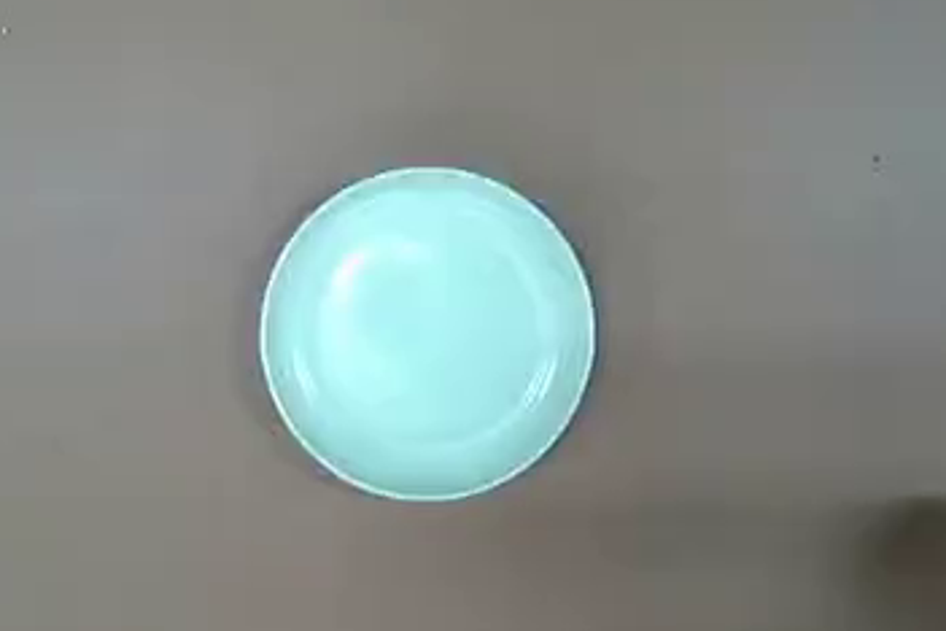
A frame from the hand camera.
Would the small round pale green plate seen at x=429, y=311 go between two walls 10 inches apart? Yes
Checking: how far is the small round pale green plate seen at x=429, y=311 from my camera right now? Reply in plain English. It's 25.1 inches away.
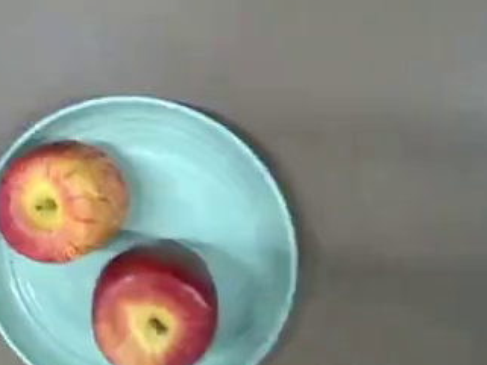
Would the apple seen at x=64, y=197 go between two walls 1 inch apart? No
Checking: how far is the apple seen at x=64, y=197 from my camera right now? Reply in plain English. It's 12.8 inches away.
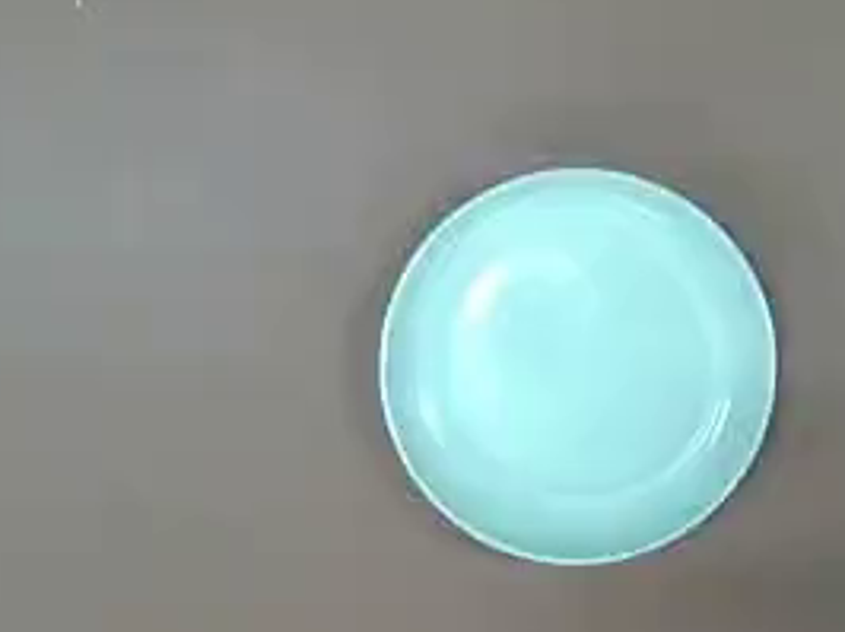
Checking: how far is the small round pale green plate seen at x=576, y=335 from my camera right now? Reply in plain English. It's 24.8 inches away.
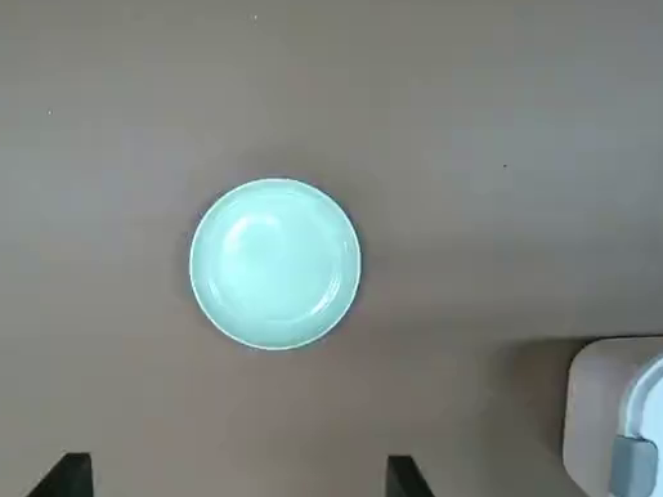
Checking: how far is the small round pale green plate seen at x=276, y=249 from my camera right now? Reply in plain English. It's 23.2 inches away.
